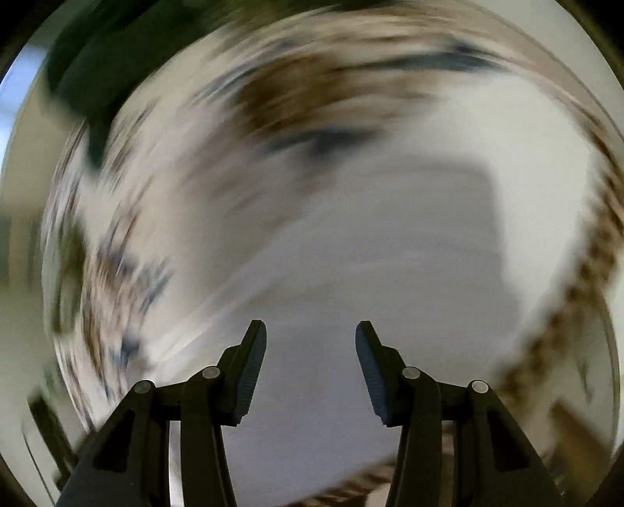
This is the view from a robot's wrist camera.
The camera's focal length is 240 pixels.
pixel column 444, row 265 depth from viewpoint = 12.5 cm.
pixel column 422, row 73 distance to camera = 14.6 cm.
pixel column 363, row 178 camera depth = 14.4 cm.
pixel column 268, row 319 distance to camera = 15.5 cm.
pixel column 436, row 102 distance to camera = 13.9 cm.
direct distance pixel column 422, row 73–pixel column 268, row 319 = 24.7 cm.
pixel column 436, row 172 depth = 13.4 cm.
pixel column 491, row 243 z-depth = 12.0 cm.
